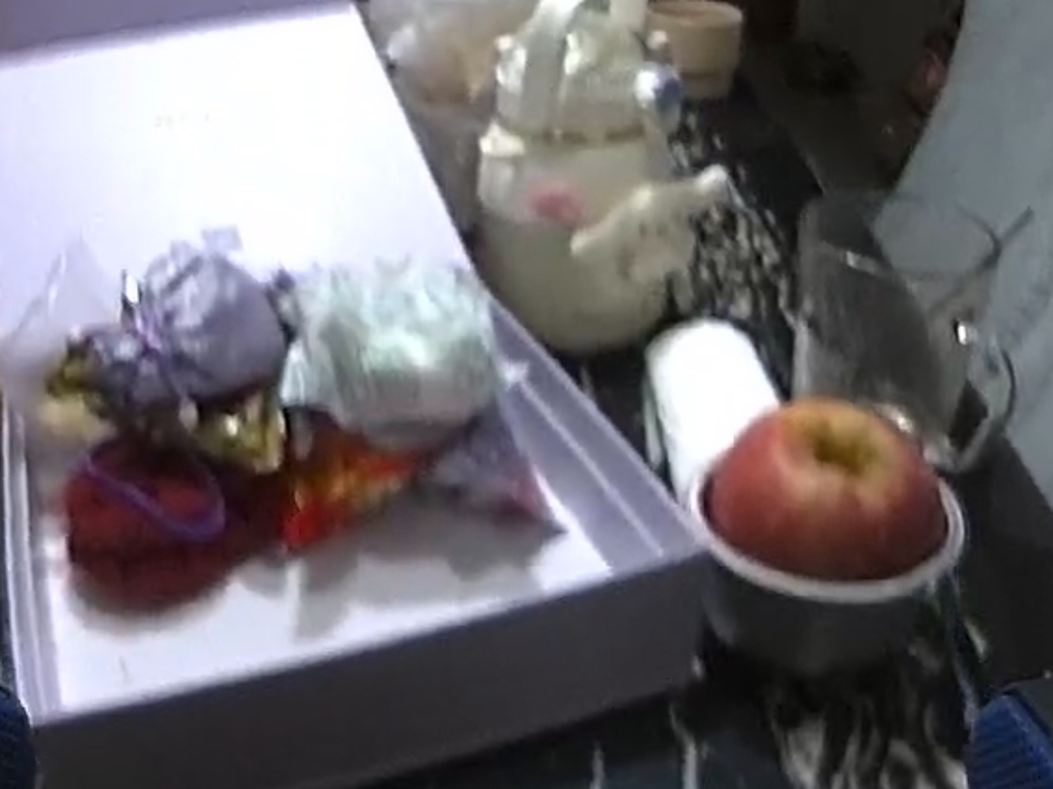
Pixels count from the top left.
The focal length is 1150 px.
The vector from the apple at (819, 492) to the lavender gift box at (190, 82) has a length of 40.8 cm.
